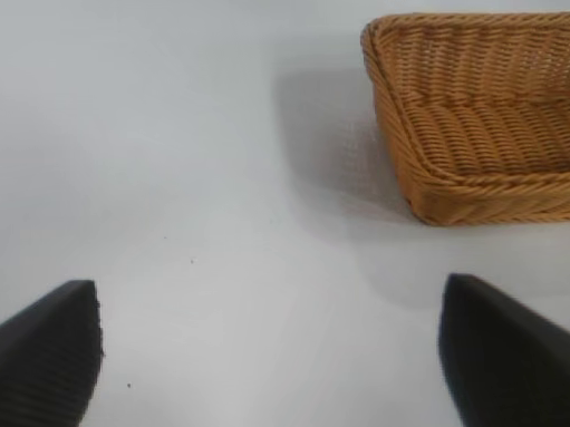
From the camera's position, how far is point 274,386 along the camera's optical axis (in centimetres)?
35.0

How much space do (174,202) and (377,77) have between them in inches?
7.09

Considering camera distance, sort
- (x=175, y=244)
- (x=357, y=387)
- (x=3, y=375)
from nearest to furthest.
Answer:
(x=3, y=375), (x=357, y=387), (x=175, y=244)

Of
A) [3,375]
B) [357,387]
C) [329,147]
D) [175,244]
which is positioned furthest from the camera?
[329,147]

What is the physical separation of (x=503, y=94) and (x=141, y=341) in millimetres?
386

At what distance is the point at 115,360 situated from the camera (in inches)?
13.81

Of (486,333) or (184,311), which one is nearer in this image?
(486,333)

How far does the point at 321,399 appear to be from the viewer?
1.137 ft

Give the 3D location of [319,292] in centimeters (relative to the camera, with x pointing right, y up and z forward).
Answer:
(2.3, -5.4, 39.4)

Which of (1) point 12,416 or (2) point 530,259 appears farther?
(2) point 530,259

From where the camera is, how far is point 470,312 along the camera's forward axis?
0.360 feet

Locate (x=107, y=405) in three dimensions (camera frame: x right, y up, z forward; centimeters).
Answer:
(-10.2, -11.0, 33.4)

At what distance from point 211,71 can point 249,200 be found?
0.537 feet

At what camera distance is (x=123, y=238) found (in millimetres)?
409

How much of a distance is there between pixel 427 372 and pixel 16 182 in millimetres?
323

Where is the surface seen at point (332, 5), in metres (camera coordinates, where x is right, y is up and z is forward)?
(0.053, 0.229, 0.629)

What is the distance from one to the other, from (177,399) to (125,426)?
3.2 centimetres

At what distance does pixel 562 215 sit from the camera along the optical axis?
0.441m

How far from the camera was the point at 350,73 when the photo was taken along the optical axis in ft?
1.833

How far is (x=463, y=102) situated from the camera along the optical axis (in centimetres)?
52.7

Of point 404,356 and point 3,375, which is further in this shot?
point 404,356

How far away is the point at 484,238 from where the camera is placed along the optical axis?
17.22 inches

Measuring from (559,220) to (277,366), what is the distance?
250 mm
